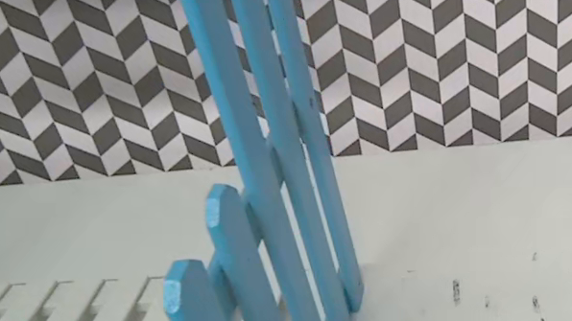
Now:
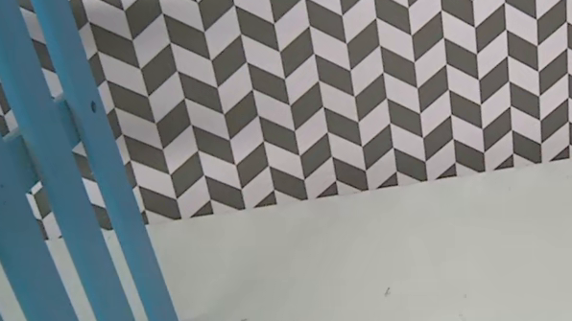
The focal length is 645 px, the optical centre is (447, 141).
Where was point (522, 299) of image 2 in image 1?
out of view
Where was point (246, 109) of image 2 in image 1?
[396, 60]
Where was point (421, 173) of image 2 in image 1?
[552, 127]
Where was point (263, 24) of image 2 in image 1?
out of view
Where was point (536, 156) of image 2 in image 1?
out of view
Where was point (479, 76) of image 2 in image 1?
out of view
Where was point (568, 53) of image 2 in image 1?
out of view
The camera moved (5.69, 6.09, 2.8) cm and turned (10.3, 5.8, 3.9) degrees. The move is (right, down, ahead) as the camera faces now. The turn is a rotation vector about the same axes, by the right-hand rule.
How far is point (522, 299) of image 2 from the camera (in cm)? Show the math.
In image 1: out of view, so can't triangulate
Estimated depth ≈ 38.2 cm
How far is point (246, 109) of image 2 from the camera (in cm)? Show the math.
In image 1: (396, 60)
Lens distortion: small
Without the rotation = (396, 60) rotated by (-10.3, -5.8, -3.9) degrees = (328, 182)
Parallax in x = 328 - 246 = 82 px
Pixels from centre = 328 - 447 = -119 px
Depth = (focal length * move right - pixels from centre * move ahead) / parallax = (645 * 5.69 - (-119) * 2.8) / 82 = (3670.05 - (-333.2)) / 82 = 4003.25 / 82 = 48.8 cm
